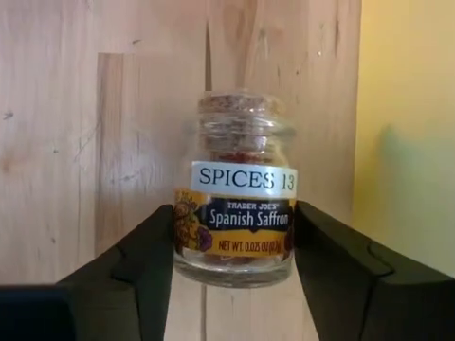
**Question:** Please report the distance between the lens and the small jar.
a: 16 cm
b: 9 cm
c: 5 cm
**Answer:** b

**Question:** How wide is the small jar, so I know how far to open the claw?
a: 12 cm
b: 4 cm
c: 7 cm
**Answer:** b

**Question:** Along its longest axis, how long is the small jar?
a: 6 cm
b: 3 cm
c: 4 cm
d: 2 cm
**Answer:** a

